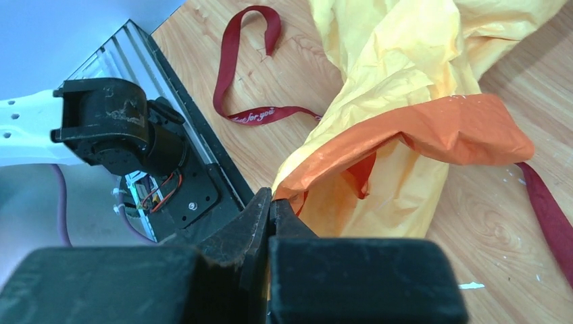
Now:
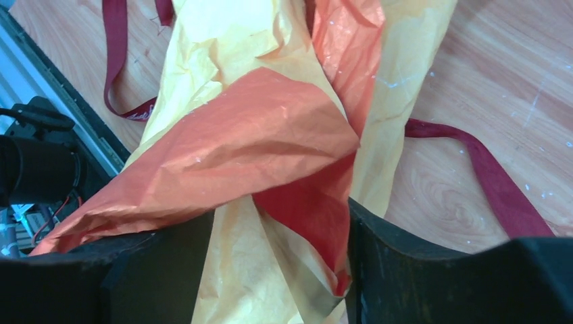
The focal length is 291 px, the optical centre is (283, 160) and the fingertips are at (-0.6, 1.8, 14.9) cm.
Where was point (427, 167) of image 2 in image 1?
[472, 188]
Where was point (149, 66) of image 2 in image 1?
[250, 84]
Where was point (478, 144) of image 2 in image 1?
[533, 174]
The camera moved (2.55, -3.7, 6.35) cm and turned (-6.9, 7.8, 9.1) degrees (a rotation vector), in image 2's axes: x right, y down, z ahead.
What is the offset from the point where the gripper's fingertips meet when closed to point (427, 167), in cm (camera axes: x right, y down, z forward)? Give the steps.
Match in image 1: (472, 188)
Lens distortion: small
With the camera's turn undone = (472, 188) rotated by (6.9, -7.8, -9.1) degrees = (419, 127)
Disparity in y = 127 - 167 = -40 px
Pixels from centre = 127 - 160 = -33 px
Depth = (focal length * move down - pixels from centre * move ahead) / disparity = (291 * (-3.7) - (-33) * 6.35) / (-40) = (-1076.7 - (-209.55)) / (-40) = -867.15 / (-40) = 21.7 cm
Right of the camera = (x - centre x) * depth / focal length = (427 - 283) * 21.7 / 291 = 10.7 cm
Down from the camera = (y - centre y) * depth / focal length = (167 - 160) * 21.7 / 291 = 0.5 cm
Offset = (right, down, depth) - fingertips = (10.7, 0.5, 21.7) - (-0.6, 1.8, 14.9) = (11.3, -1.3, 6.8) cm
Between the fingers? no
